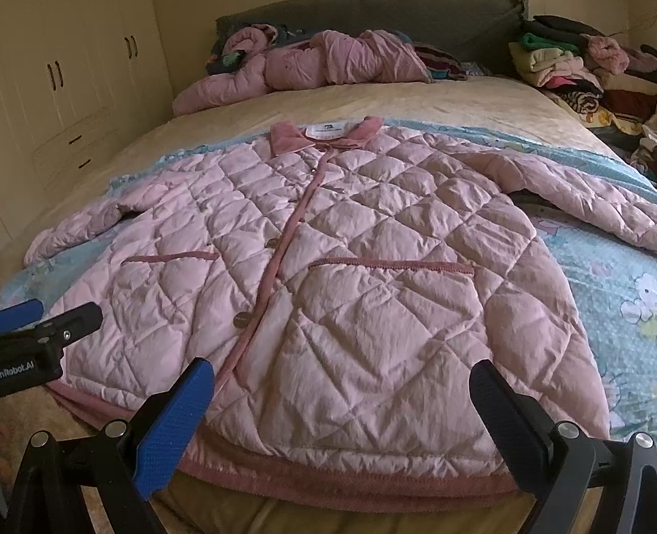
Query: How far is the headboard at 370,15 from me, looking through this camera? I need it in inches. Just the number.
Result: 59.5
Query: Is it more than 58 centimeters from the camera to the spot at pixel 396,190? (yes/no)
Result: no
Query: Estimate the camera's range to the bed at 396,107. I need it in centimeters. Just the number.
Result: 84.8
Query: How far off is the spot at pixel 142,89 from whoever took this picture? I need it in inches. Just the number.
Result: 80.3
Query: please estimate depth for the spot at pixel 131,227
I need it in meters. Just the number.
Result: 0.401
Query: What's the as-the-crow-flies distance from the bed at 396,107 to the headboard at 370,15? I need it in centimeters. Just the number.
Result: 129.0
